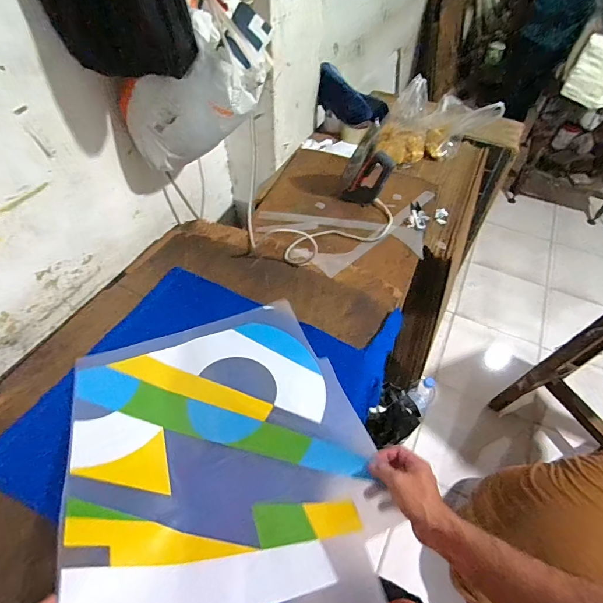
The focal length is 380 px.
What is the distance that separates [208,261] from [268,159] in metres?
0.413

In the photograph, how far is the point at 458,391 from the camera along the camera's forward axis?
1.558m

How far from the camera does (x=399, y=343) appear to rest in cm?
132.1

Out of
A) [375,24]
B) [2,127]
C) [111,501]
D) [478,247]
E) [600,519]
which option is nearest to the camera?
[111,501]

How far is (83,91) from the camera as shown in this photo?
2.321 feet

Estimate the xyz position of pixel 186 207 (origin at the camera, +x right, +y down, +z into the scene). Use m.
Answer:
(-0.328, -0.267, 1.079)

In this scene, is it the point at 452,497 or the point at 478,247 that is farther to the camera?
the point at 478,247

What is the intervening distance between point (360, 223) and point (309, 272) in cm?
24.8

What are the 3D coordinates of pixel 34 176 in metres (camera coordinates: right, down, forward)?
(-0.488, -0.228, 0.695)

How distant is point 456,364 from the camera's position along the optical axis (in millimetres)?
1618

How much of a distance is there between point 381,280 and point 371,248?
0.319 feet

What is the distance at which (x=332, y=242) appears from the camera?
967 mm

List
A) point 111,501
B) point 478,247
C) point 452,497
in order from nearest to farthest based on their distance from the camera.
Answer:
point 111,501 < point 452,497 < point 478,247

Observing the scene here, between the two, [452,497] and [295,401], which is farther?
[452,497]

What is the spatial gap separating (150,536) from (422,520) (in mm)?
375

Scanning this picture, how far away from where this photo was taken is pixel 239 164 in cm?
125.4

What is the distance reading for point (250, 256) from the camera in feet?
3.047

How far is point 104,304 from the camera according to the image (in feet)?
2.726

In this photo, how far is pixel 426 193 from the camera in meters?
1.055

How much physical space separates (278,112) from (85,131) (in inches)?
19.93

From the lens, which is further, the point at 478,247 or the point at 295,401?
the point at 478,247

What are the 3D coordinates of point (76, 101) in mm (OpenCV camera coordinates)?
(-418, -372, 705)

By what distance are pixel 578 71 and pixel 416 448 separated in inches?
70.93
